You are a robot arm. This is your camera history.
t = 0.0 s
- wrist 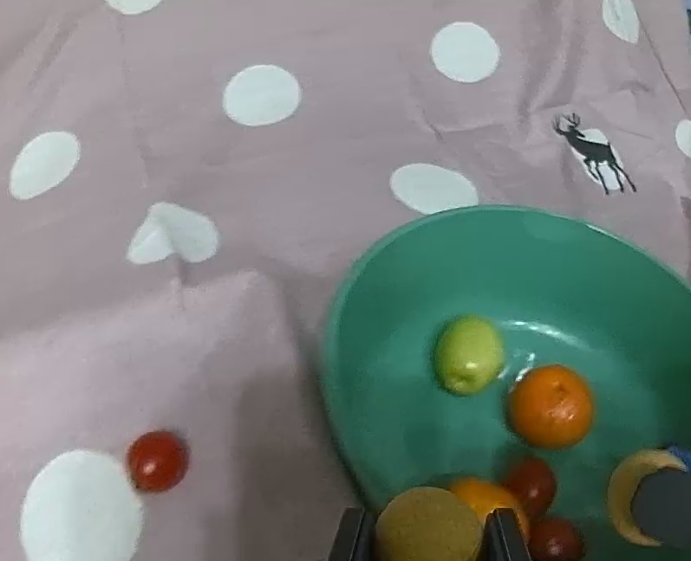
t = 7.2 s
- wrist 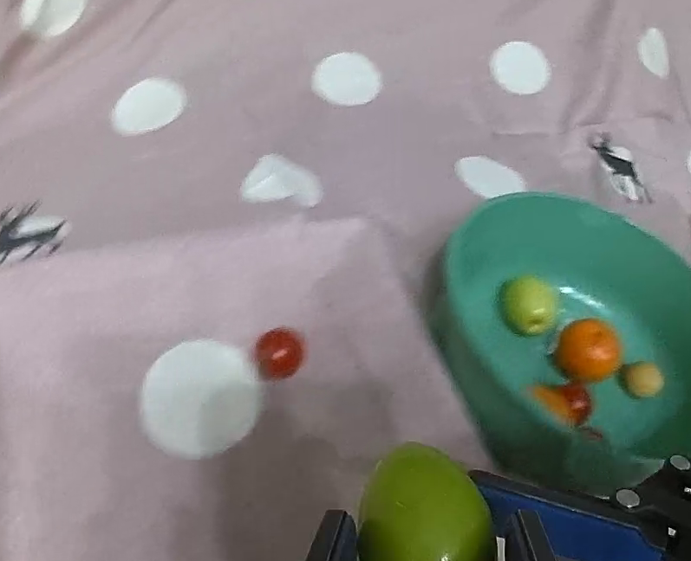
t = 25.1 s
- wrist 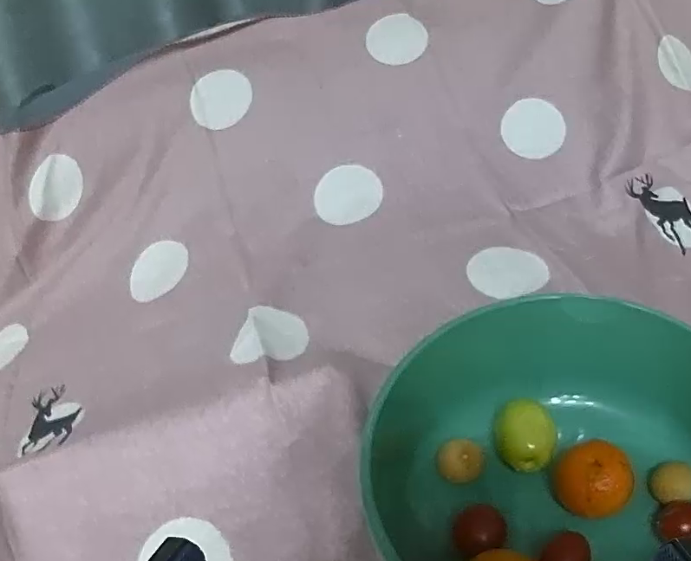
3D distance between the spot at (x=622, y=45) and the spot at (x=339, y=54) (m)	0.300
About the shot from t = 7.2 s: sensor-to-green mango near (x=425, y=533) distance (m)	0.104
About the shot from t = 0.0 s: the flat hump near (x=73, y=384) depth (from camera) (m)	0.253
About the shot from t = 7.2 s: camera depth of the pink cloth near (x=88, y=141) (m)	0.434
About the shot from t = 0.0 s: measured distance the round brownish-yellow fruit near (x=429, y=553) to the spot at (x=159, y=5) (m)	0.513
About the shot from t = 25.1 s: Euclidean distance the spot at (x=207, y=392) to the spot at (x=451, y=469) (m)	0.174
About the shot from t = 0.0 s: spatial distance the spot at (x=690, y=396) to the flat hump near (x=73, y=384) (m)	0.330
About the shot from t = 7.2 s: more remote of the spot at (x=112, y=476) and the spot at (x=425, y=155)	spot at (x=425, y=155)
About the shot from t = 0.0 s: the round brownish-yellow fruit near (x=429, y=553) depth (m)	0.098
